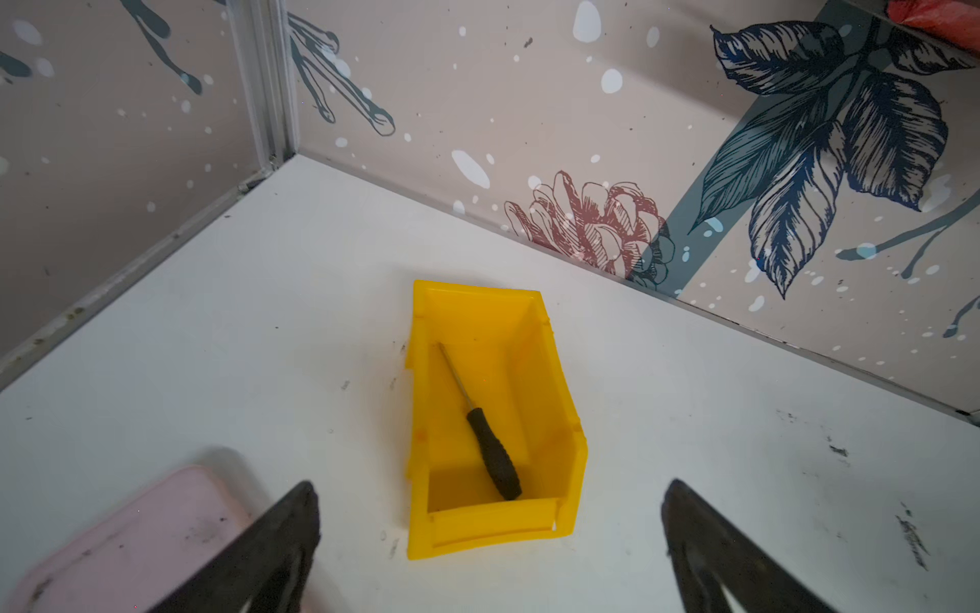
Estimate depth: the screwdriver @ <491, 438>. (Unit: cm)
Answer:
29.3cm
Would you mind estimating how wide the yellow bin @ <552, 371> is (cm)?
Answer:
12.3cm
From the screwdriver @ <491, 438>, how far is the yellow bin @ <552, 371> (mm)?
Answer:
76mm
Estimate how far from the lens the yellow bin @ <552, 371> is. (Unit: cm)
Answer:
27.9cm
